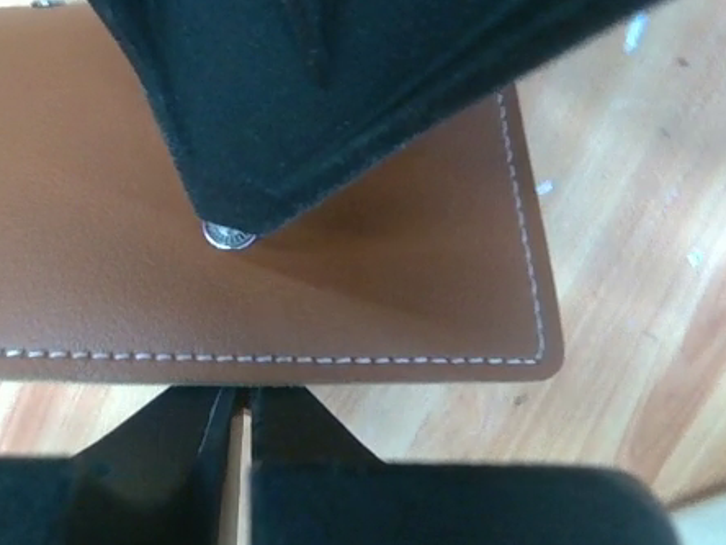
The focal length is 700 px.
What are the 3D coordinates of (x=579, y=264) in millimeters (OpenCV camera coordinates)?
(50, -2, 170)

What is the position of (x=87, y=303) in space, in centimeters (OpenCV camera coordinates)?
(-3.9, 0.4, 9.7)

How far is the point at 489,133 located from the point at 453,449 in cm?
8.8

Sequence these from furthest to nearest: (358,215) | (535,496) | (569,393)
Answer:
(569,393)
(358,215)
(535,496)

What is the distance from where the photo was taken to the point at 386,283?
0.107 meters

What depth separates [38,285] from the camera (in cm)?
9.7

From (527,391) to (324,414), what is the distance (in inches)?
3.68

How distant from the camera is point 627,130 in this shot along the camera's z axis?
6.42 inches

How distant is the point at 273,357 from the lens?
0.326 ft

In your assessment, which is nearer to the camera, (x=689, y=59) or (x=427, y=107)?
(x=427, y=107)

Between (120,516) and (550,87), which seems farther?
(550,87)

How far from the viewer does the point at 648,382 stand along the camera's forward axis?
0.181 metres

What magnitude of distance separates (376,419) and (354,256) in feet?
0.251

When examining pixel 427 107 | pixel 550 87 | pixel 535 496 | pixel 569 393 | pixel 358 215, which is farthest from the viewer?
pixel 569 393

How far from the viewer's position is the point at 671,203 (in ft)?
0.556

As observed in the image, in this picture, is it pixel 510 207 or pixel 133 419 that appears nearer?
pixel 133 419

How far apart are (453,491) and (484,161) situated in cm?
9.3

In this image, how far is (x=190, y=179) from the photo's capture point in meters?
0.093

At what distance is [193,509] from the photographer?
61 mm

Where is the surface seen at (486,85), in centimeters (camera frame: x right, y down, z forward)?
(1.0, -1.6, 6.1)

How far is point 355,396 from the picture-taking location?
172mm

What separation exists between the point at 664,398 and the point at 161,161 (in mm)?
138

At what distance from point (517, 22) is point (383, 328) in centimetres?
5.7
